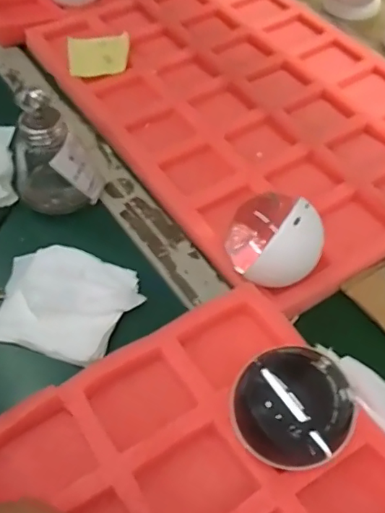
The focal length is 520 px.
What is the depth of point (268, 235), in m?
0.385
